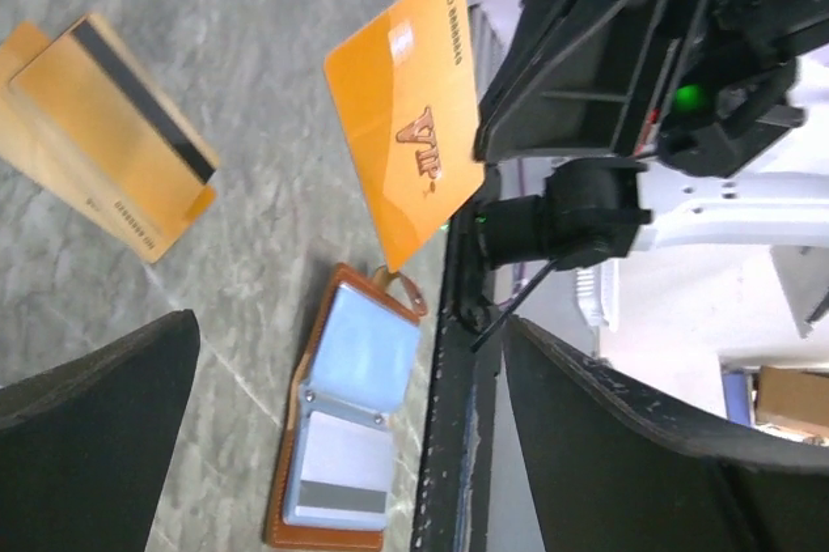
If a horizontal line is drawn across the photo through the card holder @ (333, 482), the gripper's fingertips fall above it.
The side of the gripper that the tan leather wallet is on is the left.
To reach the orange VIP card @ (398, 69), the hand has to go right.
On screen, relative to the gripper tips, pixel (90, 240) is higher.
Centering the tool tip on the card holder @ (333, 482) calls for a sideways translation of 16 mm left.
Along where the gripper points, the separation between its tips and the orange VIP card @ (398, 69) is 55 mm.
